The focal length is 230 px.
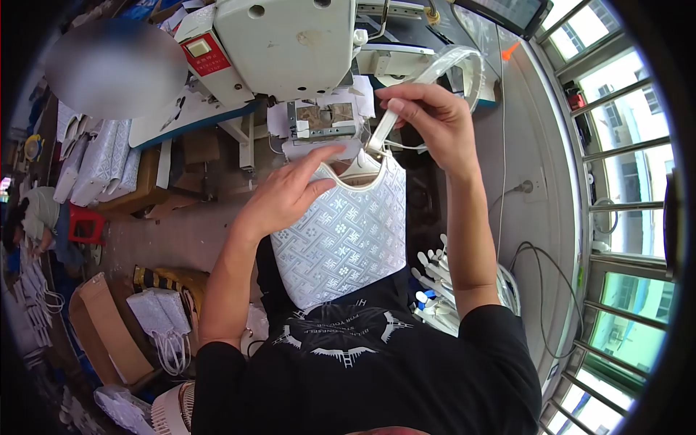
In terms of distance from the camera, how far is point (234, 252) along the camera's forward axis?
27.6 cm

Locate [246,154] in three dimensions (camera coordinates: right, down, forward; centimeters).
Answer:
(-45.8, -34.6, 100.7)

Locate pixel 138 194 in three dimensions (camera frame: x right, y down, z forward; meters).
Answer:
(-0.705, -0.106, 0.549)

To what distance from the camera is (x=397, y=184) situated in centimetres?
43.5

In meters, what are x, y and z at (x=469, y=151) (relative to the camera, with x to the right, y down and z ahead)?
(0.148, -0.083, 0.216)

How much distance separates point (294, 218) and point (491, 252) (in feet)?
1.002

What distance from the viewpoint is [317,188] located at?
0.304m

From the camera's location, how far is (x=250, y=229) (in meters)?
0.272

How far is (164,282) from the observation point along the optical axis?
35.08 inches

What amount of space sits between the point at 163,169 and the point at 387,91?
0.806m

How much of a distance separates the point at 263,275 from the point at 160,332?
0.931 meters

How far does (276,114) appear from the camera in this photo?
33.4cm

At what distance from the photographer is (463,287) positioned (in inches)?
12.91

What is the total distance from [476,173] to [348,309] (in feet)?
0.966

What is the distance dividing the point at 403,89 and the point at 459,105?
0.062m

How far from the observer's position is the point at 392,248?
1.536 ft

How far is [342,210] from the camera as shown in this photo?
35.9cm
